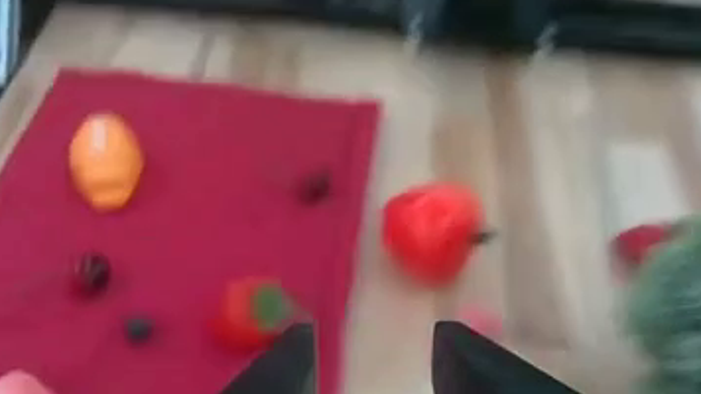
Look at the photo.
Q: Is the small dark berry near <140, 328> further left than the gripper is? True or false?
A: true
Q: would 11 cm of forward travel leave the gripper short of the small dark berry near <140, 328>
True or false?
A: true
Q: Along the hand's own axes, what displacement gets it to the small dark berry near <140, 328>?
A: left by 10.6 cm; down by 11.5 cm; forward by 21.4 cm
